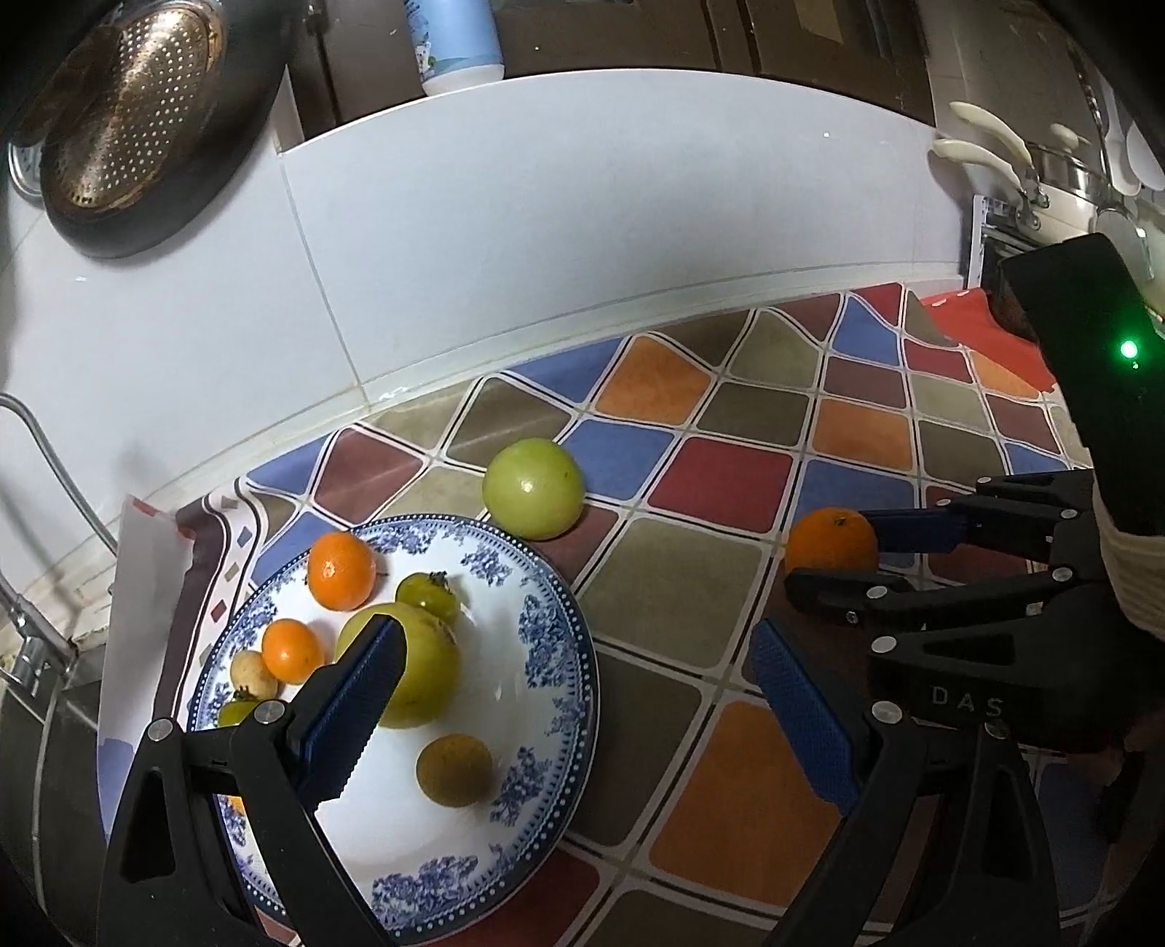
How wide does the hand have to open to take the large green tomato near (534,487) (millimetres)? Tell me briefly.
The large green tomato near (534,487) measures 49 mm across.
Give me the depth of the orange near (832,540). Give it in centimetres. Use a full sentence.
In this image, the depth of the orange near (832,540) is roughly 15.1 cm.
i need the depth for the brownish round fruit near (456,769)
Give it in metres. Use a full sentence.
The range from the camera to the brownish round fruit near (456,769) is 0.124 m.
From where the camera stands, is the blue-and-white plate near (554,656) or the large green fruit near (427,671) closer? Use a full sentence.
Comparing the blue-and-white plate near (554,656) with the large green fruit near (427,671), the nearer to the camera is the large green fruit.
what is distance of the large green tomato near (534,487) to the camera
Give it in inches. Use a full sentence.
From the viewpoint of this photo, the large green tomato near (534,487) is 8.1 in away.
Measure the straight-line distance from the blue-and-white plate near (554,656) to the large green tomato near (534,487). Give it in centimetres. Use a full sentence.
The real-world distance between the blue-and-white plate near (554,656) and the large green tomato near (534,487) is approximately 7.8 cm.
